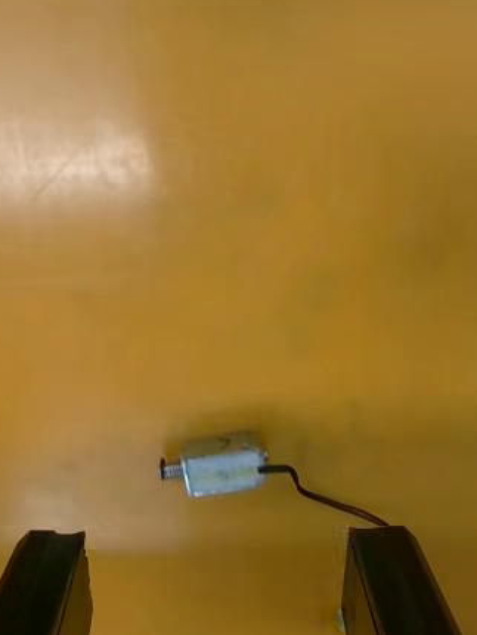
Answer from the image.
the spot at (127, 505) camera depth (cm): 16.7
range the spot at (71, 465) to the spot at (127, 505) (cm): 2.0
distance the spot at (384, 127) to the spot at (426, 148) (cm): 1.1
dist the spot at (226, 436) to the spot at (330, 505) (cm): 3.5
